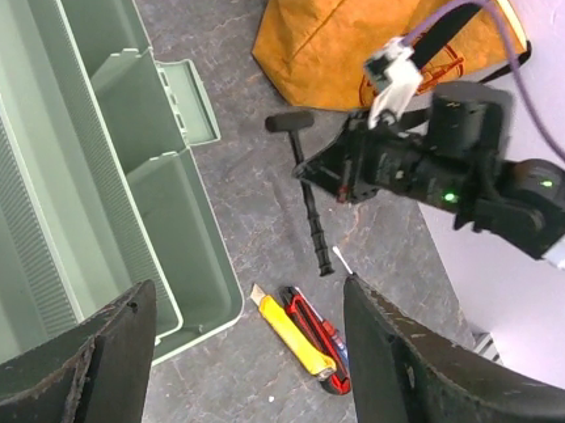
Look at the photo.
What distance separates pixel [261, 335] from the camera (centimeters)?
60.9cm
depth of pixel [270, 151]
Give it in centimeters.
71.1cm
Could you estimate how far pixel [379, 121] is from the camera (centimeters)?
53.3cm
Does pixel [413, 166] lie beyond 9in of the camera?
yes
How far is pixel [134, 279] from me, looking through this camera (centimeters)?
35.3cm
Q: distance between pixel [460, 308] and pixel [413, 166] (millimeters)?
507mm
